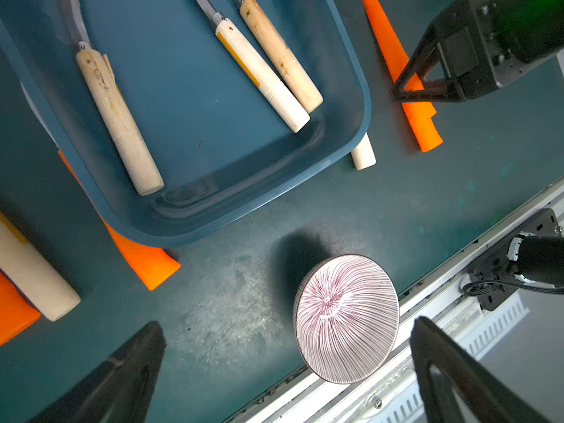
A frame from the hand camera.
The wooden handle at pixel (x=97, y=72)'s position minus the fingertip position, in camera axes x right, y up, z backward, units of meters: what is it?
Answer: (-0.161, 0.162, -0.114)
